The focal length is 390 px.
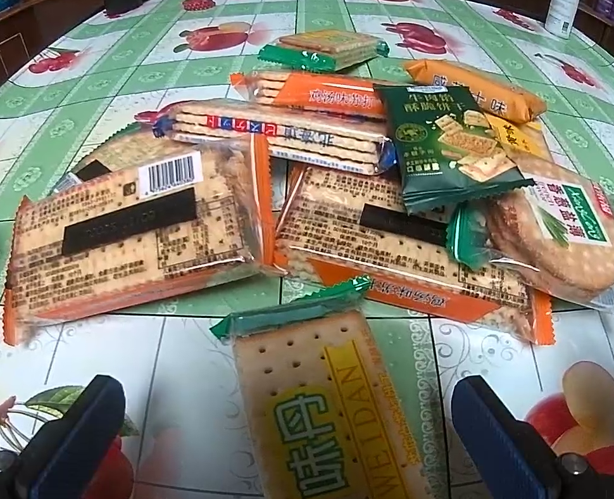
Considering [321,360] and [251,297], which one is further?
[251,297]

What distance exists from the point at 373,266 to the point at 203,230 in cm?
6.2

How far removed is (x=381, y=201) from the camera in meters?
0.160

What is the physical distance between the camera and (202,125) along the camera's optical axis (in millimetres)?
176

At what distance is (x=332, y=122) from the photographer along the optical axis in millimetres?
170

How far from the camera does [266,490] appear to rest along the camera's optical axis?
0.092 meters

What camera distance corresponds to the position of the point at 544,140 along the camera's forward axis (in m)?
0.205

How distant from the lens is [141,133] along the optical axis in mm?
195

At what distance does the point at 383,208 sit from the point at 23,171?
22.9cm

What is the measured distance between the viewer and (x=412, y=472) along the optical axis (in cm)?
9.4

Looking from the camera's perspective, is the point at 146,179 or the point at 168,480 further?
the point at 146,179

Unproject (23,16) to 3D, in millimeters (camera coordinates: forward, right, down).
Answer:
(863, -920, -797)

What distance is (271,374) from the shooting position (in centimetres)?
11.5

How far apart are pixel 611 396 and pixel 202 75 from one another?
1.087ft

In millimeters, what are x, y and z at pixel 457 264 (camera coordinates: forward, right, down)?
(141, 58, 5)

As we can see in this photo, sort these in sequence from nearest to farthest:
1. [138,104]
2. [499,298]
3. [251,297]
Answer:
[499,298] < [251,297] < [138,104]

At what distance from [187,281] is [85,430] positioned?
0.211ft

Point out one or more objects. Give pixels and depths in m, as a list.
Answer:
- table [190, 42]: 0.328 m
- yellow-labelled cracker pack [336, 454]: 0.097 m
